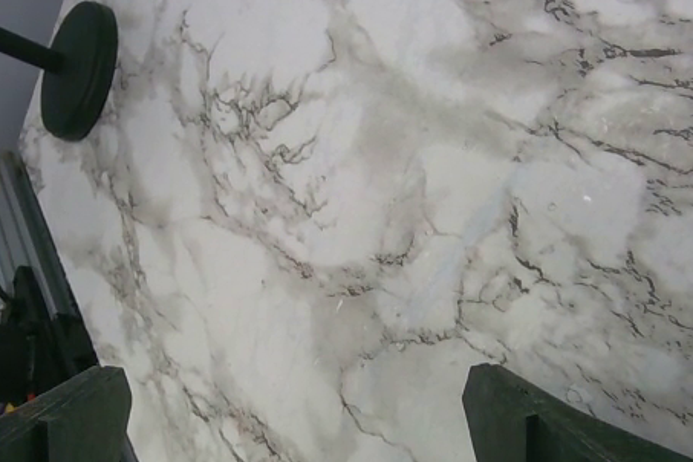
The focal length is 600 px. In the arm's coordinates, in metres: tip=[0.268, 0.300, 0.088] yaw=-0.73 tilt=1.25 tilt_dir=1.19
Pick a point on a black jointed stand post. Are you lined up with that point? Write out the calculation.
Black jointed stand post: pixel (77, 63)
Going straight down, the gripper lands at: (463, 391)
Error right in the picture ≈ -0.307 m
Error up in the picture ≈ 0.268 m
Picture right, in the arm's axes = (cos(yaw), sin(yaw)) = (cos(-0.73), sin(-0.73)) = (0.745, -0.667)
Picture up, in the arm's axes = (-sin(yaw), cos(yaw)) = (0.667, 0.745)
Move = error right × picture right + error up × picture up = -0.307 × (0.745, -0.667) + 0.268 × (0.667, 0.745) = (-0.050, 0.404) m
Goal = tip + move = (0.268, 0.300) + (-0.050, 0.404) = (0.218, 0.704) m
Distance to move = √((-0.050)² + 0.404²) = 0.407 m
Lined up (within 0.02 m)? 0.407 ≥ 0.02, so no
